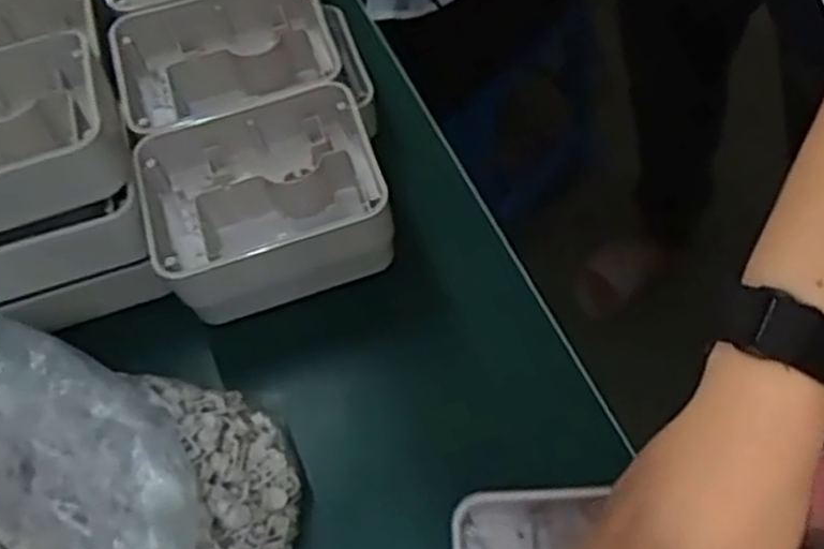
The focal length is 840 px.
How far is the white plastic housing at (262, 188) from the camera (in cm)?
49.2
